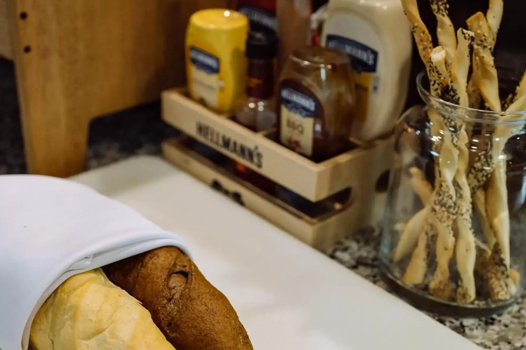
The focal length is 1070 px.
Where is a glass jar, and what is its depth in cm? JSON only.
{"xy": [468, 206], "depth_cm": 78.4}
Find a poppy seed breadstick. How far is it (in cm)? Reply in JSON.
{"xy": [460, 177], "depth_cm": 77.9}
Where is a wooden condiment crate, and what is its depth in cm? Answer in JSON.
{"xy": [284, 169], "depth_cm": 88.6}
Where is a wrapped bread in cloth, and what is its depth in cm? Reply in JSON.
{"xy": [57, 287], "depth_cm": 72.0}
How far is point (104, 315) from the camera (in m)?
0.70
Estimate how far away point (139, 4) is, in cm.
95.6
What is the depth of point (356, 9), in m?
0.87
